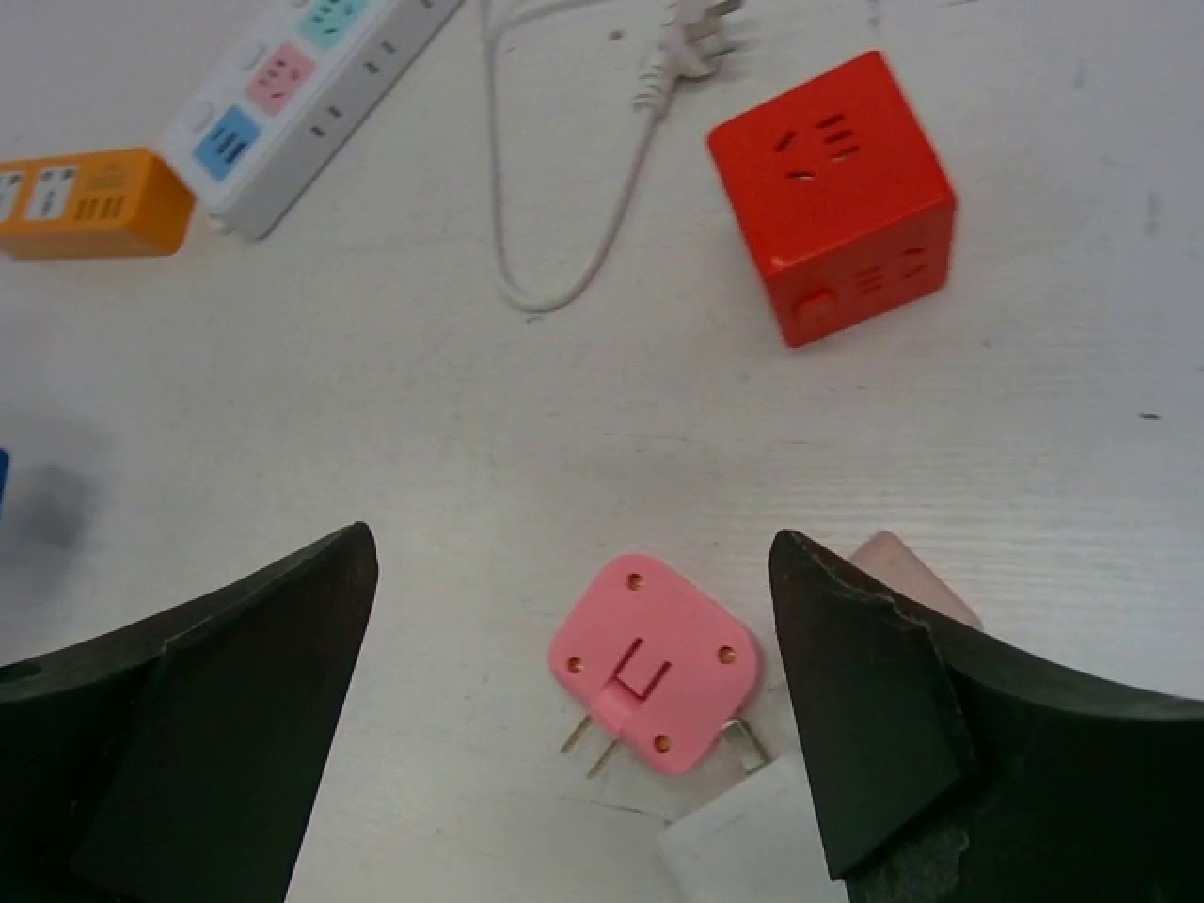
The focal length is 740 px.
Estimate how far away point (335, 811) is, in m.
0.29
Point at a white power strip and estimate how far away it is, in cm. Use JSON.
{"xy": [290, 93], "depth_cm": 36.3}
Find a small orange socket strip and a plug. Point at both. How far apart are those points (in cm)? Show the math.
Small orange socket strip: pixel (110, 202), depth ≈ 39.8 cm
Plug: pixel (649, 653), depth ≈ 24.7 cm
Difference in the image plane ≈ 35.2 cm
Depth difference = 39.8 - 24.7 = 15.1 cm
Total distance = sqrt(difference in the image plane^2 + depth difference^2) = sqrt(35.2^2 + 15.1^2) = 38.3 cm
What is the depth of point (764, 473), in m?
0.26
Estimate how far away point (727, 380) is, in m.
0.28
